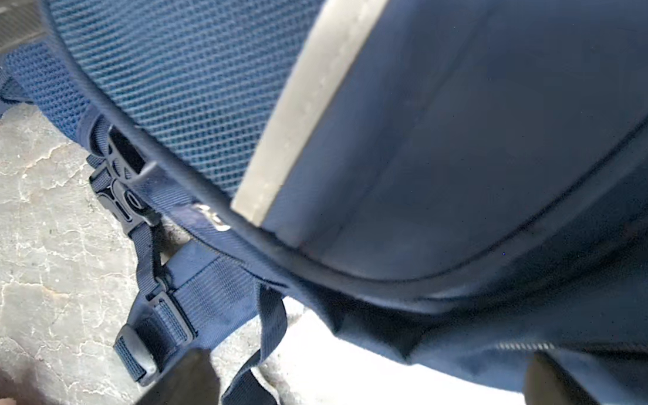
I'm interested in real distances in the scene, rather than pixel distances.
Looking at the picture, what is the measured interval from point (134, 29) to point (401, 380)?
19.0 cm

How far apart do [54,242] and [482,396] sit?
30.4 centimetres

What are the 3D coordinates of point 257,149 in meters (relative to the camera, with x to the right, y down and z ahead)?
(-0.016, -0.013, 0.100)

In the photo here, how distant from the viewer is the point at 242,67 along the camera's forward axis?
0.306ft

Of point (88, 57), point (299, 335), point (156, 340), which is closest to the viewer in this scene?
point (88, 57)

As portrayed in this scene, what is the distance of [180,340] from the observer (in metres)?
0.257

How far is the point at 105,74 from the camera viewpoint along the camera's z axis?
0.115 metres

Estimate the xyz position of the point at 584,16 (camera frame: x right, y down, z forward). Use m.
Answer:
(0.048, -0.032, 0.063)

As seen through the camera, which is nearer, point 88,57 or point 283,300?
point 88,57

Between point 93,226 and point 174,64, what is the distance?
0.764 ft

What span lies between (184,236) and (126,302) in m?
0.071

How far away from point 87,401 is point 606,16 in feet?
1.272

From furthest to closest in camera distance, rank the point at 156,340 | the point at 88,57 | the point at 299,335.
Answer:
the point at 156,340
the point at 299,335
the point at 88,57

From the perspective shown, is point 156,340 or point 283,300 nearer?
point 283,300

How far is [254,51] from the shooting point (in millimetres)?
90

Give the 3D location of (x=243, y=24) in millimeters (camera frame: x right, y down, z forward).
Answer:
(-18, -39, 89)

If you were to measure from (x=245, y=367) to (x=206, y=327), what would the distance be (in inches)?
1.23

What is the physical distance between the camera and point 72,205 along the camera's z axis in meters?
0.305

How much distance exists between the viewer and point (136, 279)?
0.289 meters

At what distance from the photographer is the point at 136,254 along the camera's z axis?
0.284m

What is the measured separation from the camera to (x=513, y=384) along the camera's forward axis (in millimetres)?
133

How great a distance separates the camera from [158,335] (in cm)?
26.8
